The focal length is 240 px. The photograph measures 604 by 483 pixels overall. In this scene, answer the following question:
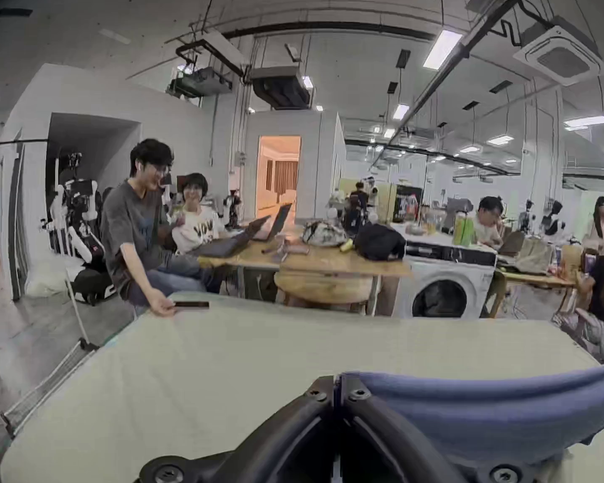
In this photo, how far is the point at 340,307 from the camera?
130.3cm

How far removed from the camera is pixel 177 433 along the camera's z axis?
349mm

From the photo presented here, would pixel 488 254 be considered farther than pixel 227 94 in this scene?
No

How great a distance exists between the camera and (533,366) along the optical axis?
482 millimetres

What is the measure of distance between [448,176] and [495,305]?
7.265 m

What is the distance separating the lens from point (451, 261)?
3.605 ft

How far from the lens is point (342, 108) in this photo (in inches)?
286.45

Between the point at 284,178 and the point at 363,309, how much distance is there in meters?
5.617

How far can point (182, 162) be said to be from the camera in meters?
4.834

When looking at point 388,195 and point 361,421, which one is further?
point 388,195

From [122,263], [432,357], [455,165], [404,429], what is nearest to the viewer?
[404,429]

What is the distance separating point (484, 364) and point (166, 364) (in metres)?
1.000

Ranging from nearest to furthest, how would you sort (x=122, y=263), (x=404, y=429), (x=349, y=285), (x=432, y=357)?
(x=404, y=429) → (x=432, y=357) → (x=122, y=263) → (x=349, y=285)

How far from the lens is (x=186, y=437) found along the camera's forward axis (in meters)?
0.344

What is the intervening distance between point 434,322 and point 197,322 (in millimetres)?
950

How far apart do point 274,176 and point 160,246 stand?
5487 mm

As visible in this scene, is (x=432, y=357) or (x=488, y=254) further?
(x=488, y=254)

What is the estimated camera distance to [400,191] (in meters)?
7.038

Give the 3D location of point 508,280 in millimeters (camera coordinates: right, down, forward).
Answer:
(1180, 186, 1009)

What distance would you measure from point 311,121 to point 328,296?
542.1 cm

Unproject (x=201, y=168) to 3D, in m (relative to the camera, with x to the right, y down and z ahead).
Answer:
(-2.469, -1.813, 5.436)

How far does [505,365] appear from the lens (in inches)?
20.76

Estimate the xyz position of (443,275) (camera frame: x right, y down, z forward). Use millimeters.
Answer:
(758, 166, 1125)
